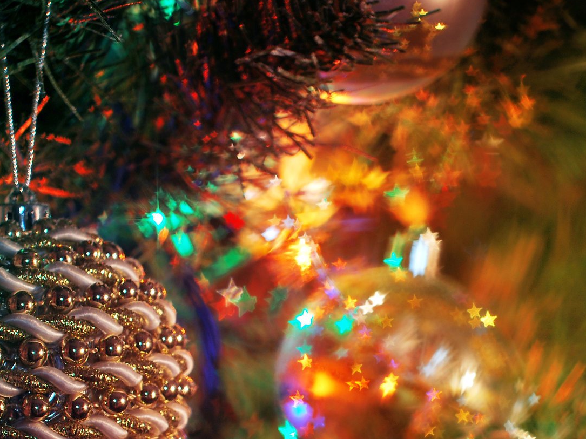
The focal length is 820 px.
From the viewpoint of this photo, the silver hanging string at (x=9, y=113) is 0.192m away.
